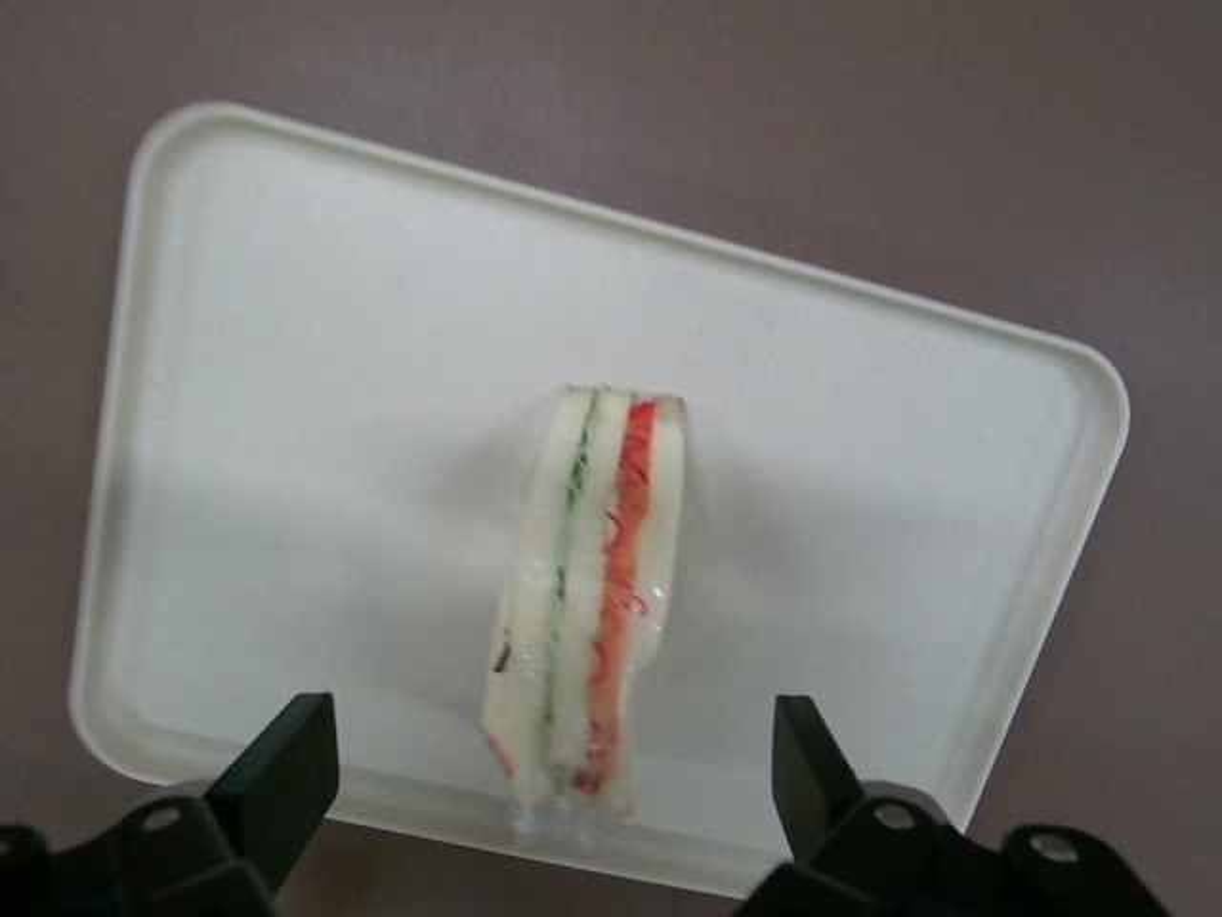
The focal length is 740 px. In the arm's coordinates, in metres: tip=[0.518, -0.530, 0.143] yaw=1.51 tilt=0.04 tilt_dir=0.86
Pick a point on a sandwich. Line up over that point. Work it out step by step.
Sandwich: pixel (587, 604)
Where the gripper would land: (569, 583)
Offset right in the picture ≈ 0.005 m
Offset up in the picture ≈ -0.007 m
Picture right, in the arm's axes = (cos(yaw), sin(yaw)) = (cos(1.51), sin(1.51)) = (0.061, 0.998)
Picture up, in the arm's axes = (-sin(yaw), cos(yaw)) = (-0.998, 0.061)
Move = offset right × picture right + offset up × picture up = 0.005 × (0.061, 0.998) + (-0.007) × (-0.998, 0.061) = (0.007, 0.005) m
New position = tip + move = (0.518, -0.530) + (0.007, 0.005) = (0.525, -0.525) m
Distance to move = √(0.007² + 0.005²) = 0.009 m
Already lined up (within 0.02 m)? 0.009 < 0.02, so yes
